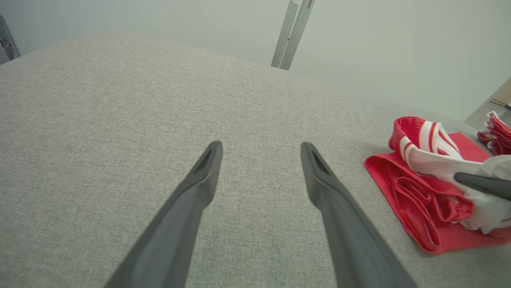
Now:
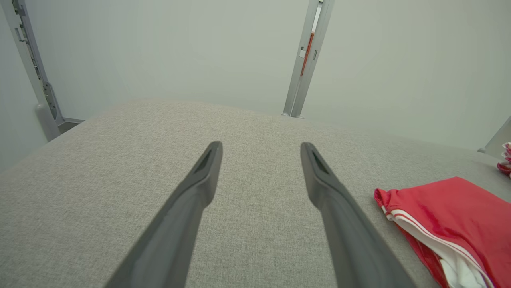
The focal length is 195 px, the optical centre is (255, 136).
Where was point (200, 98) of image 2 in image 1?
[179, 43]
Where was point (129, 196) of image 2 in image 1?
[72, 129]
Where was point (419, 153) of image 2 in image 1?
[404, 114]
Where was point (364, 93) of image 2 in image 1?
[357, 53]
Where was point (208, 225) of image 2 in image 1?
[166, 164]
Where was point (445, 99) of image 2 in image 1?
[436, 68]
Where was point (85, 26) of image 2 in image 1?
out of view
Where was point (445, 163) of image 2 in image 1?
hidden
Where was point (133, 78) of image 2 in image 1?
[100, 14]
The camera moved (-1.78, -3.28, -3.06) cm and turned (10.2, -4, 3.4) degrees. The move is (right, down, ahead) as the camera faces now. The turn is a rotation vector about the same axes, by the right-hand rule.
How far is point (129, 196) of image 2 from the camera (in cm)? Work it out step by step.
In image 1: (72, 129)
Lens distortion: too large to triangulate
Estimated depth ~ 22.5 cm
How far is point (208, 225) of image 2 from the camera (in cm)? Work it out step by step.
In image 1: (166, 164)
Lens distortion: small
With the camera's turn undone = (166, 164) rotated by (-10.2, 4, -3.4) degrees = (181, 204)
Shift in x = 181 - 208 = -27 px
Pixels from centre = 181 - 255 = -74 px
Depth = (focal length * move right - pixels from centre * move ahead) / shift = (195 * (-1.78) - (-74) * (-3.06)) / (-27) = (-347.1 - 226.44) / (-27) = -573.54 / (-27) = 21.2 cm
